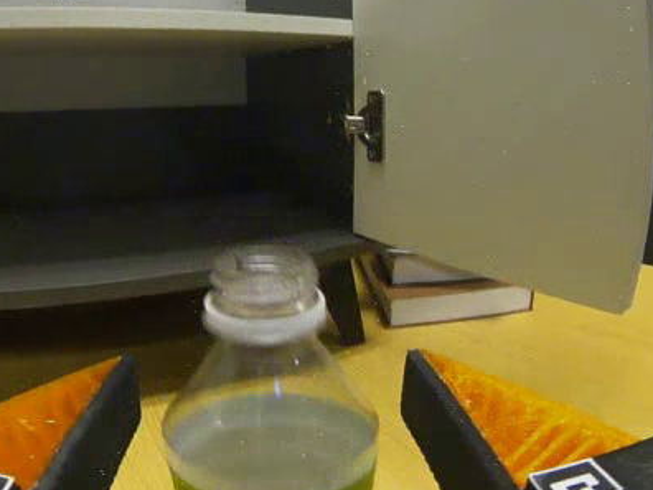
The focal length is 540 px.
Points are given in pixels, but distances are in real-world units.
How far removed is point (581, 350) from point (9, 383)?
493mm

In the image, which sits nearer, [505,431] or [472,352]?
[505,431]

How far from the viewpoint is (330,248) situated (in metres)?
0.422

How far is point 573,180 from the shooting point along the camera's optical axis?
26.2 centimetres

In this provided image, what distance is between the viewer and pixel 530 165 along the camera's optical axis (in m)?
0.284

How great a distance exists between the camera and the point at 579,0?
0.732 ft

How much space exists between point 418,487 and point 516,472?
24.1 centimetres

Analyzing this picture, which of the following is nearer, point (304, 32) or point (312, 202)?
point (304, 32)

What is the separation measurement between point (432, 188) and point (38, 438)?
30.4 cm

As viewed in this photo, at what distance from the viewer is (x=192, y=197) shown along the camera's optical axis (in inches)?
23.21

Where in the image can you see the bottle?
(271,471)

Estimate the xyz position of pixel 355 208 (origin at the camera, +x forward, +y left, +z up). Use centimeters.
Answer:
(44.3, -2.4, 3.4)

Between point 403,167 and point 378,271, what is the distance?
0.630ft

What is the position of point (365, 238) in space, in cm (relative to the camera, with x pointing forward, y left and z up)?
(43.5, -3.1, 0.5)

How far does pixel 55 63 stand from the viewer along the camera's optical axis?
1.600 ft

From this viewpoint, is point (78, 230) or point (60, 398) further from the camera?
point (78, 230)

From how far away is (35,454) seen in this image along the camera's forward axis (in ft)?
0.318

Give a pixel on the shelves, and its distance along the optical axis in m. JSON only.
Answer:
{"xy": [51, 28], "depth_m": 0.267}

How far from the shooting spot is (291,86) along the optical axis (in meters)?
0.503
